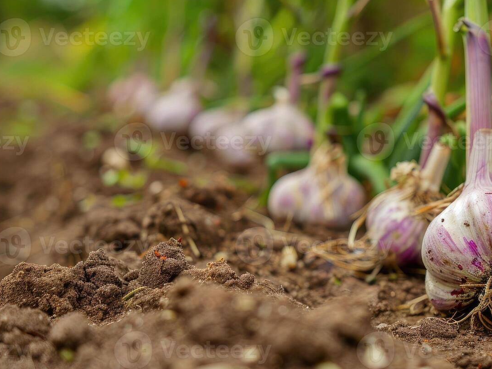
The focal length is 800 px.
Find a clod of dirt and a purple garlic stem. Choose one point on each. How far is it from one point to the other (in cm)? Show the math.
Clod of dirt: at (66, 288), depth ≈ 32.0 cm
Purple garlic stem: at (477, 82), depth ≈ 34.7 cm
Gap in the image plane ≈ 19.0 cm
Depth gap = 34.7 − 32.0 = 2.7 cm
Distance = √(gap in the image plane² + depth gap²) = √(19.0² + 2.7²) = 19.2 cm
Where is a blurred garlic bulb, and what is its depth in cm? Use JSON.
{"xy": [405, 207], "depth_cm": 37.6}
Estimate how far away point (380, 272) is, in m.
0.400
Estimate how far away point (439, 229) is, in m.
0.322
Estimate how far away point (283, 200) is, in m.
0.449
